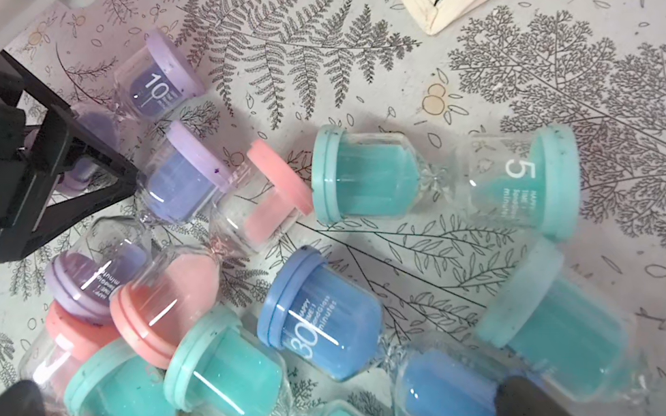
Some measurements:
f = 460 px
### Does the spot at pixel (x=164, y=23) lie beyond 57 cm of the camera? Answer in JSON.
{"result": false}

### In terms of depth, which comes first from the camera: the spot at pixel (x=125, y=9) or the spot at pixel (x=317, y=225)? Answer in JSON.
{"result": "spot at pixel (x=317, y=225)"}

### Can you tell how far the spot at pixel (x=636, y=25) is from the camera? I need it in centimeters. Answer in JSON.
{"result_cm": 23.1}

### Which is the far one, the spot at pixel (x=167, y=18) or the spot at pixel (x=176, y=373)? Answer in JSON.
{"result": "spot at pixel (x=167, y=18)"}

### From where this photo was taken, how far away is the spot at pixel (x=401, y=214)? I need it in centimeters. Answer in JSON.
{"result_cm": 21.3}

### Now find how far the spot at pixel (x=164, y=23) is from the spot at pixel (x=401, y=214). I need it in centimeters. Answer in JSON.
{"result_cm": 20.6}

### If I drew a straight line from the spot at pixel (x=167, y=18) to the spot at pixel (x=636, y=25), how long would it be? I need it in centimeters. Answer in JSON.
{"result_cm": 26.8}

